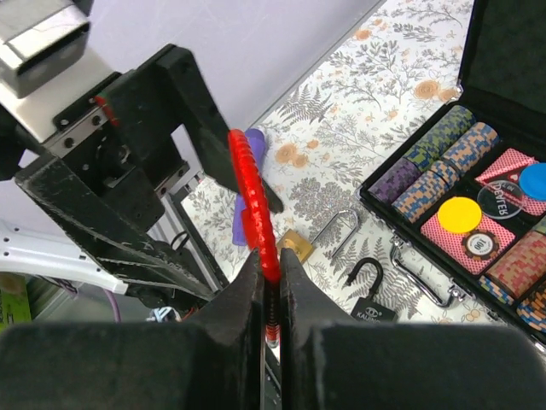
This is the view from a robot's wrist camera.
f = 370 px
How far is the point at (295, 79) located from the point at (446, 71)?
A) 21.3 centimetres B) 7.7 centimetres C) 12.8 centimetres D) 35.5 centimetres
D

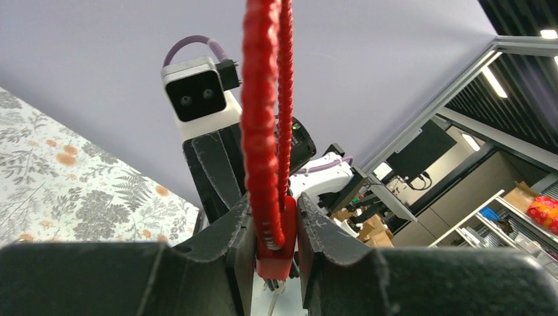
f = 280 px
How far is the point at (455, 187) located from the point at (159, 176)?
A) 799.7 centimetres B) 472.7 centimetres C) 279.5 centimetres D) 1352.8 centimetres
B

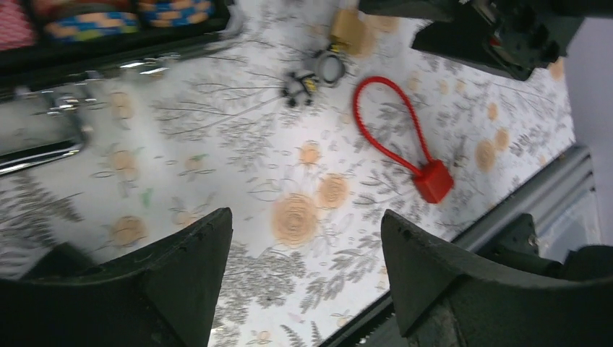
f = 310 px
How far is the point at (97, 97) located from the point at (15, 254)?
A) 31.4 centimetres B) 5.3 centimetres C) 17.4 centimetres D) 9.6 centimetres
D

